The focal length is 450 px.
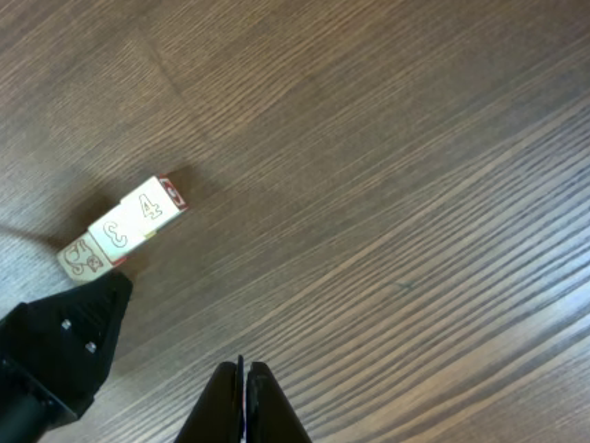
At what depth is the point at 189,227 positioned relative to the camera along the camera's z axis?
12.58 inches

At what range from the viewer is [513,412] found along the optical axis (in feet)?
1.124

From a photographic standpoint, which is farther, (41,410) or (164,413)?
(164,413)

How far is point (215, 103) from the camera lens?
0.310 metres

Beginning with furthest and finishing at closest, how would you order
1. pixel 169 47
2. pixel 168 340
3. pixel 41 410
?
pixel 168 340
pixel 169 47
pixel 41 410

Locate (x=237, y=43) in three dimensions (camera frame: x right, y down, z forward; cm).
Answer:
(-4.1, -12.4, 30.6)

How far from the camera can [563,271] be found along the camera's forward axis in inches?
13.03

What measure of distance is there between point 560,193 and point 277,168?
193 mm

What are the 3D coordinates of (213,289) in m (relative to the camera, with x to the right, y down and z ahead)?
(-0.060, 0.050, 0.325)

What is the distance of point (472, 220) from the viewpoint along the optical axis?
32.5cm

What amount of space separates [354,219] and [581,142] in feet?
0.520

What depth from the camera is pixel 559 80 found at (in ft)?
1.035

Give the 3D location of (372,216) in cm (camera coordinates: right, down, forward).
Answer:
(5.3, -0.3, 32.2)

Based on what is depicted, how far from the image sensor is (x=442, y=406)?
0.341 metres

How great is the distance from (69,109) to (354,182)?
0.212 m

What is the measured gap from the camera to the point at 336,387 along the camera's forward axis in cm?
33.7

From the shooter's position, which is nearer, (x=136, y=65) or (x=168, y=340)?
(x=136, y=65)

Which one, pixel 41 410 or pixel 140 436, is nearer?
pixel 41 410

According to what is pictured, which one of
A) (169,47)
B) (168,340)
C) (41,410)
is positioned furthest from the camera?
(168,340)

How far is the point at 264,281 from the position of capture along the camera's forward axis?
0.326 m

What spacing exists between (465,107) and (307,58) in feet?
0.368

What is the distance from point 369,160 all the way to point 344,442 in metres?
0.211

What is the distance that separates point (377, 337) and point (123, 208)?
202mm
